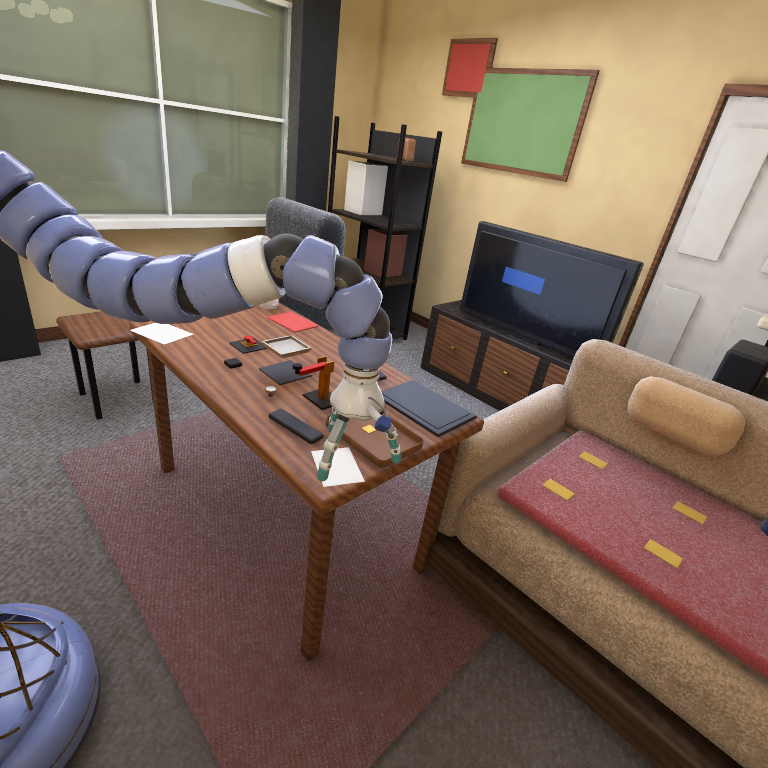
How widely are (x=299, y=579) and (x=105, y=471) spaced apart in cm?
110.4

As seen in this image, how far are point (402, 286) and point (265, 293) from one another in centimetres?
340.7

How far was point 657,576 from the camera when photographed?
1359 mm

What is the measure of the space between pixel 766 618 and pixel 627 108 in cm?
285.9

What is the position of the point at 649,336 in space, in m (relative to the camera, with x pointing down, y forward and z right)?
(-0.311, 3.021, 1.738)

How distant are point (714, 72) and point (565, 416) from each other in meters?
2.135

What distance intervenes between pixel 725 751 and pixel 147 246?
156.18 inches

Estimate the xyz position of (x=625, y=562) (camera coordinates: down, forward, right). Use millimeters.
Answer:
(538, 1391, 728)

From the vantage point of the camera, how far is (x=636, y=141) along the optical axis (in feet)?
9.364

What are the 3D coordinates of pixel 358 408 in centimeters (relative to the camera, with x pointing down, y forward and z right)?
(3.9, 74.1, -4.1)

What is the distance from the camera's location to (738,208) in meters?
2.545

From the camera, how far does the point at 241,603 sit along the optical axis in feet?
5.484

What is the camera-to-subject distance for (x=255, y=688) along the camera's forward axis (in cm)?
142.9

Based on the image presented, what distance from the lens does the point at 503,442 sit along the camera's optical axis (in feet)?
5.645

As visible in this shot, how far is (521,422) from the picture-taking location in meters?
1.823

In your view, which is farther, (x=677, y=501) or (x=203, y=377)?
(x=677, y=501)

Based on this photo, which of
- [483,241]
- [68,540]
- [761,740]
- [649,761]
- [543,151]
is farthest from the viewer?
[543,151]

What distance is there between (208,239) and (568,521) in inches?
132.83

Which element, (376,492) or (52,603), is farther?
(376,492)

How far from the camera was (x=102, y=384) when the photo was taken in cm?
282.8

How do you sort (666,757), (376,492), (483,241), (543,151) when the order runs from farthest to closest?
(543,151), (483,241), (376,492), (666,757)

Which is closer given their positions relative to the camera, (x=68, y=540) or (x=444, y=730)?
(x=444, y=730)

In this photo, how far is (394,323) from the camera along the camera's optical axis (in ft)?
13.632
